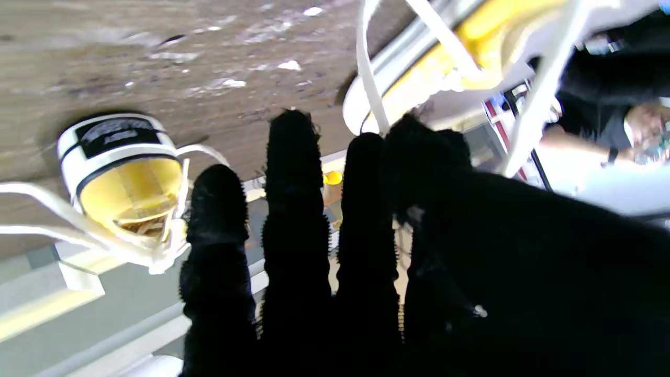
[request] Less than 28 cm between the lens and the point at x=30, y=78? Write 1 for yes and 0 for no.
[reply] 1
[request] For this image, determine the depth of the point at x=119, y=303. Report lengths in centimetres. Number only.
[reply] 39.4
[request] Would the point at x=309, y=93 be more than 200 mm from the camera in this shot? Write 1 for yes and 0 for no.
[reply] 1
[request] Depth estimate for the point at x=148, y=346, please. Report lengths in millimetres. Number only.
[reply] 393
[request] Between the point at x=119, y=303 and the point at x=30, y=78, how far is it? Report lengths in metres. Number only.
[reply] 0.381
